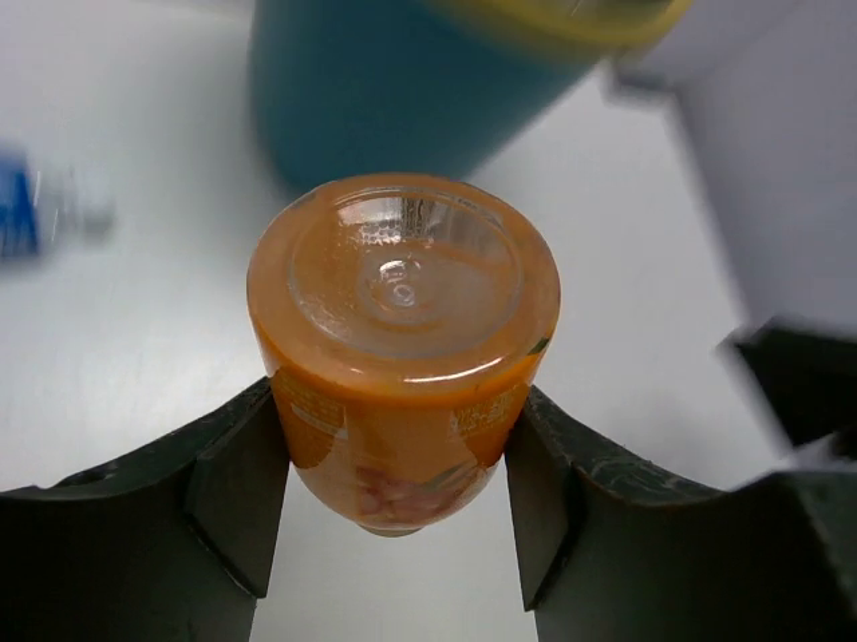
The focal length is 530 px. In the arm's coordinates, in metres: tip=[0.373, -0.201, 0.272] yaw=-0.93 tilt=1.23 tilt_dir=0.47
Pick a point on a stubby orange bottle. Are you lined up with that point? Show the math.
Stubby orange bottle: at (402, 321)
Spot straight below the gripper: (399, 385)
Error right in the picture ≈ -0.025 m
Error up in the picture ≈ -0.001 m
Picture right, in the arm's axes = (cos(yaw), sin(yaw)) = (cos(-0.93), sin(-0.93)) = (0.598, -0.802)
Picture up, in the arm's axes = (-sin(yaw), cos(yaw)) = (0.802, 0.598)
Move = error right × picture right + error up × picture up = -0.025 × (0.598, -0.802) + (-0.001) × (0.802, 0.598) = (-0.016, 0.019) m
New position = tip + move = (0.373, -0.201) + (-0.016, 0.019) = (0.357, -0.182) m
Length of the move = √((-0.016)² + 0.019²) = 0.025 m
Lined up (within 0.02 m)? 0.025 ≥ 0.02, so no
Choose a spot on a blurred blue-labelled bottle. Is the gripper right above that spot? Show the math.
Blurred blue-labelled bottle: at (20, 221)
Spot straight below the gripper: (399, 385)
Error right in the picture ≈ -0.157 m
Error up in the picture ≈ 0.128 m
Picture right, in the arm's axes = (cos(yaw), sin(yaw)) = (cos(-0.93), sin(-0.93)) = (0.598, -0.802)
Picture up, in the arm's axes = (-sin(yaw), cos(yaw)) = (0.802, 0.598)
Move = error right × picture right + error up × picture up = -0.157 × (0.598, -0.802) + 0.128 × (0.802, 0.598) = (0.009, 0.202) m
New position = tip + move = (0.373, -0.201) + (0.009, 0.202) = (0.382, 0.001) m
Length of the move = √(0.009² + 0.202²) = 0.202 m
Lined up (within 0.02 m)? 0.202 ≥ 0.02, so no
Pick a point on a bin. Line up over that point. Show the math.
Bin: at (388, 94)
Spot straight below the gripper: (399, 385)
Error right in the picture ≈ 0.034 m (measured in the arm's xy plane; from this camera angle, the point appears left of the landing spot)
Error up in the picture ≈ 0.194 m
Picture right, in the arm's axes = (cos(yaw), sin(yaw)) = (cos(-0.93), sin(-0.93)) = (0.598, -0.802)
Picture up, in the arm's axes = (-sin(yaw), cos(yaw)) = (0.802, 0.598)
Move = error right × picture right + error up × picture up = 0.034 × (0.598, -0.802) + 0.194 × (0.802, 0.598) = (0.176, 0.089) m
New position = tip + move = (0.373, -0.201) + (0.176, 0.089) = (0.549, -0.112) m
Length of the move = √(0.176² + 0.089²) = 0.197 m
Lined up already (within 0.02 m)? 0.197 ≥ 0.02, so no
